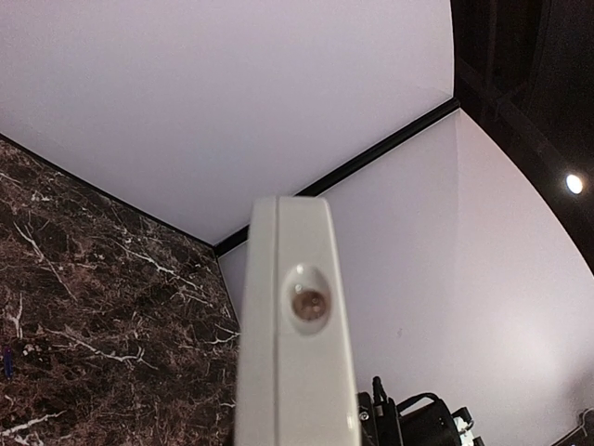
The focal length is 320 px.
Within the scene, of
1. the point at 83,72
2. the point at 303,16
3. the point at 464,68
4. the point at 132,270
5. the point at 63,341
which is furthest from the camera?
the point at 464,68

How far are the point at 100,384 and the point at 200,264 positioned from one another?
0.52 meters

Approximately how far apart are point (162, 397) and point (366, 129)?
845 mm

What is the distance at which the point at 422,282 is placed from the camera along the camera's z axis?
0.79 m

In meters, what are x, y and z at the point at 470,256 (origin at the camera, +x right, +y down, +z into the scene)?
(0.482, 0.086, 0.753)

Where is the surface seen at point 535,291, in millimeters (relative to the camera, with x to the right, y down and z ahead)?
(636, 172, 637)

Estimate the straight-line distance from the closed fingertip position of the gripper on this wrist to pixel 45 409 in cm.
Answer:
41.6

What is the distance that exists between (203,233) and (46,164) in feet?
1.80

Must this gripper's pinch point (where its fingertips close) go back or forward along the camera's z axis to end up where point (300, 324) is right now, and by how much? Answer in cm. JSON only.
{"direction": "back", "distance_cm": 3.9}

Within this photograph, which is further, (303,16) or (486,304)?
(486,304)

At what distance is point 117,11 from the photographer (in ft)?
1.26

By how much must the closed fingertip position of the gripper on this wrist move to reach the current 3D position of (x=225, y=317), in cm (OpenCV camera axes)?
(-17.8, 20.1, 74.8)

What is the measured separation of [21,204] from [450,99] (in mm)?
1162

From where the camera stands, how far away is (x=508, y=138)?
2.40 metres

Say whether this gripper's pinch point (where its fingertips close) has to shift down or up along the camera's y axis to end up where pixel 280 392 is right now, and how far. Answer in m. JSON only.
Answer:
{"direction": "up", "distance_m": 0.028}

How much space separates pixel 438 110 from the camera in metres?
0.90

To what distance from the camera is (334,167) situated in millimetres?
987

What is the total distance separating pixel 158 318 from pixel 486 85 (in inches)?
132.11

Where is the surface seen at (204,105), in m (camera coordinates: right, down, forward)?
(-0.177, -0.249, 0.621)

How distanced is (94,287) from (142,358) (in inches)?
6.05

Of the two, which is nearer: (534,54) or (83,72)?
(83,72)

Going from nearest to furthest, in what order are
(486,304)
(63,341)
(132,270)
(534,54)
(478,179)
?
(63,341) → (132,270) → (486,304) → (478,179) → (534,54)

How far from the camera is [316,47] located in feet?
1.99

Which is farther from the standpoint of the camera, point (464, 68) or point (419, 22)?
point (464, 68)

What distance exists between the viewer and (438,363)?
0.69m

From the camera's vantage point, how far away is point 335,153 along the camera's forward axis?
0.93 metres

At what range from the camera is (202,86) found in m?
0.58
